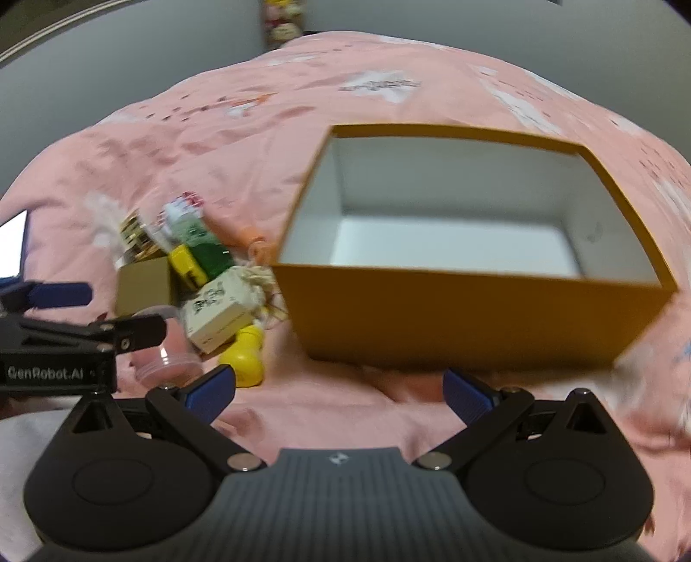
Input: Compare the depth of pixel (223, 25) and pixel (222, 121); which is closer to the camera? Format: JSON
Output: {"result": "pixel (222, 121)"}
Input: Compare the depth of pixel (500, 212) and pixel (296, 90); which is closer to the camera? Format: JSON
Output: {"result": "pixel (500, 212)"}
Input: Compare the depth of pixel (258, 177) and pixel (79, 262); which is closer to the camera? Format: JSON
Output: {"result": "pixel (79, 262)"}
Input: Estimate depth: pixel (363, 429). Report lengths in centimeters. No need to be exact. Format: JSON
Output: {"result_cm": 19}
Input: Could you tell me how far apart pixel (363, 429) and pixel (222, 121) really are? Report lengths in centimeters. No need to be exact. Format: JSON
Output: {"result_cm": 53}
